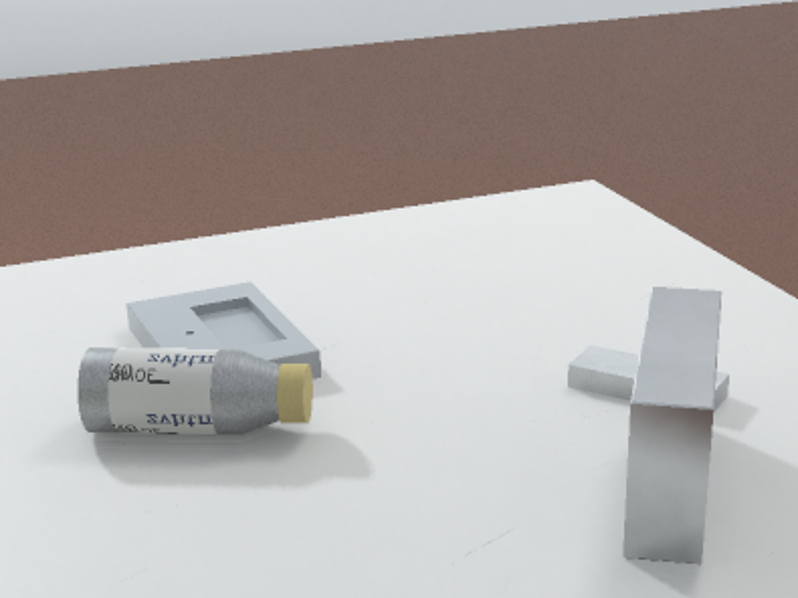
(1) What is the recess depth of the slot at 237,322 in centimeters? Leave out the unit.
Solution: 0.6
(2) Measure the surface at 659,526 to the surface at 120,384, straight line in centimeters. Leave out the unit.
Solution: 27.6
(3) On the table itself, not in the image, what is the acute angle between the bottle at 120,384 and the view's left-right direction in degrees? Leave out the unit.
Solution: 5
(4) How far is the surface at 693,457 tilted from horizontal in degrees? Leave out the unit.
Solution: 90
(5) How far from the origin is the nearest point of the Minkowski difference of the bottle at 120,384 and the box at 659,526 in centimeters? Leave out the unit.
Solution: 16.5
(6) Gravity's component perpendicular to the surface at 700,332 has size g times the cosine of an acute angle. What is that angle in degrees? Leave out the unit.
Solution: 0
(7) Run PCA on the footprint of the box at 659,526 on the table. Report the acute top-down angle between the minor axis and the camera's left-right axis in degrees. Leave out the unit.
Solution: 13
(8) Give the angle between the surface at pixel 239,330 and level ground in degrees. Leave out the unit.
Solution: 0
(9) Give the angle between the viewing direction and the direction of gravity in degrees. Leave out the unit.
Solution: 68
